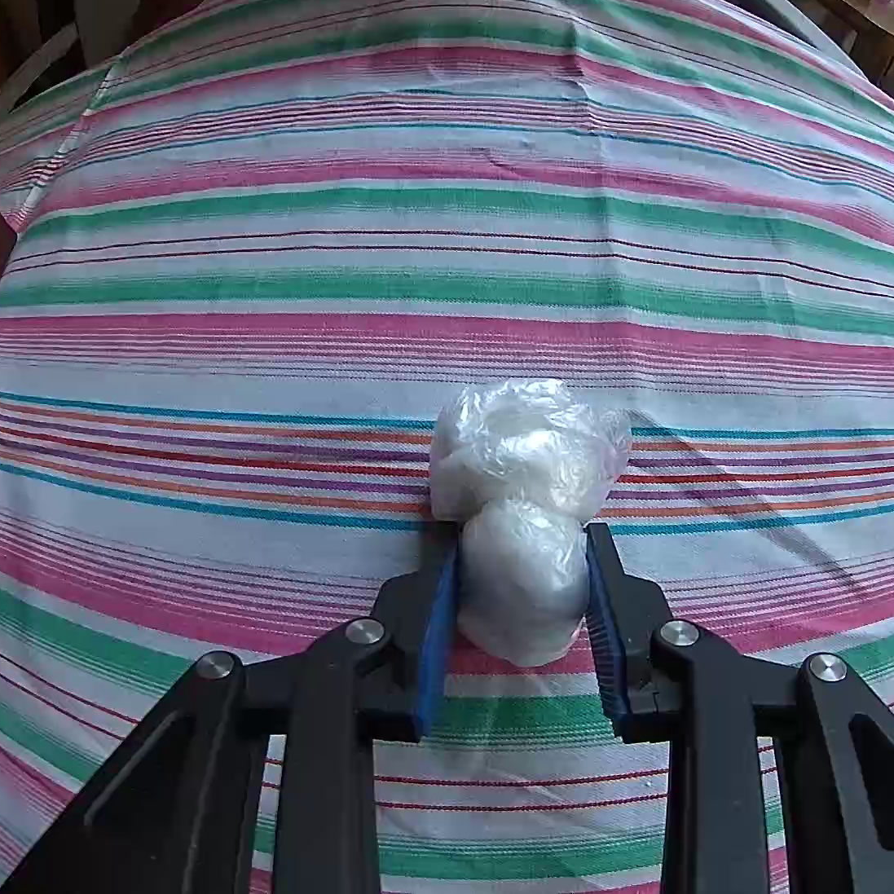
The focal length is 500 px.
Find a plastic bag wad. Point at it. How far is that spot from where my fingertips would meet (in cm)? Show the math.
Where the fingertips would meet: at (522, 542), depth ≈ 12.9 cm
Plastic bag wad: at (522, 486), depth ≈ 11.0 cm
Ahead = object depth - fingertip depth = 11.0 - 12.9 = -1.9 cm
Right of the fingertips ≈ 0.0 cm
Down from the fingertips ≈ -1.8 cm
Total distance = sqrt(ahead^2 + right^2 + down^2) = sqrt((-1.9)^2 + 0.0^2 + (-1.8)^2) = 2.6 cm
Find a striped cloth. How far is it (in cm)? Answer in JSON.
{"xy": [522, 201], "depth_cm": 18.7}
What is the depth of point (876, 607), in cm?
12.9
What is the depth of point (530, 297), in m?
0.168
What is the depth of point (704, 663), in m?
0.070
